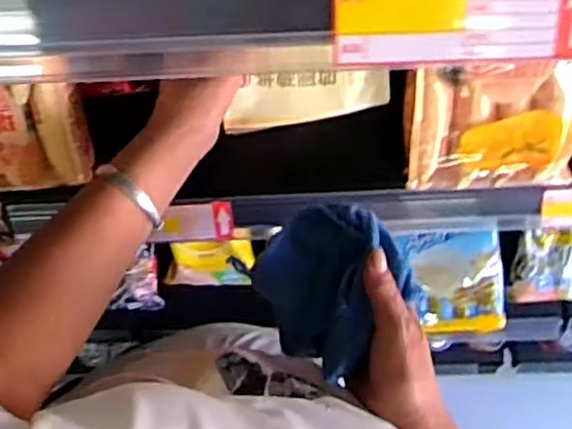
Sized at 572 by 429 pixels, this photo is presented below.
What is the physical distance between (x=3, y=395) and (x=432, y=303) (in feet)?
2.491

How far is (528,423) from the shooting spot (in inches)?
63.17

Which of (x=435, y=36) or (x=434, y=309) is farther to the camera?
(x=434, y=309)

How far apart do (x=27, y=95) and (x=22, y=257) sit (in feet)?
0.426

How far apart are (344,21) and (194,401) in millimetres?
224

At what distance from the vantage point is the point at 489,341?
1.315m

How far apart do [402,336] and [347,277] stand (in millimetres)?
58

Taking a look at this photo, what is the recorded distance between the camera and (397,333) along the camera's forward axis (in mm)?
488

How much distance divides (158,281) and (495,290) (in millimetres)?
527

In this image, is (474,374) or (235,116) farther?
(474,374)

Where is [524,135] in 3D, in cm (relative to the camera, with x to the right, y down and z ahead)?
(18.7, -6.2, 56.1)

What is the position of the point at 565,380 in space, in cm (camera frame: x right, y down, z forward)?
(61.0, 36.2, 155.9)

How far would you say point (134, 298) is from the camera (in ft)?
3.738

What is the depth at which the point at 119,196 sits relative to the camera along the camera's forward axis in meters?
0.517

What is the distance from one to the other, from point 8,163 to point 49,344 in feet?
0.547

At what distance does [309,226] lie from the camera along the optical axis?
0.541 meters

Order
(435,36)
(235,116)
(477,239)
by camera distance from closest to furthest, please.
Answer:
(435,36), (235,116), (477,239)

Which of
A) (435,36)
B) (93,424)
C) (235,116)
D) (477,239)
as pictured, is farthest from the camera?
(477,239)

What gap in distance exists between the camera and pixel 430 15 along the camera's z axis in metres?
0.245

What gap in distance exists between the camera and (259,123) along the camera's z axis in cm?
60.7

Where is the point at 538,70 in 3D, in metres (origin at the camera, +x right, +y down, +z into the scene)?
(0.186, -0.106, 0.525)

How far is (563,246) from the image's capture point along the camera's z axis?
43.07 inches

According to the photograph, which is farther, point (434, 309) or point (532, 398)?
point (532, 398)
